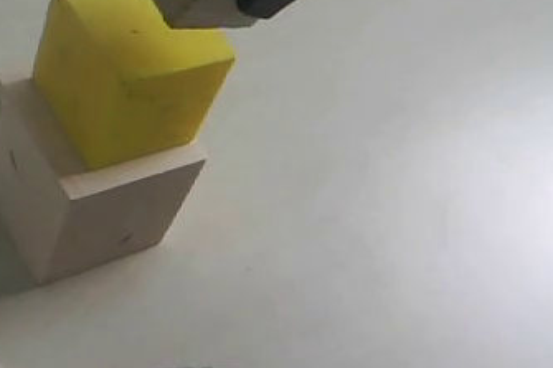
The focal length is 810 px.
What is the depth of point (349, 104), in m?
0.581
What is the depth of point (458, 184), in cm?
56.9
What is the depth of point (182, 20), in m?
0.303
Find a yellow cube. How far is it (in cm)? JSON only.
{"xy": [131, 83], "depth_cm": 32.0}
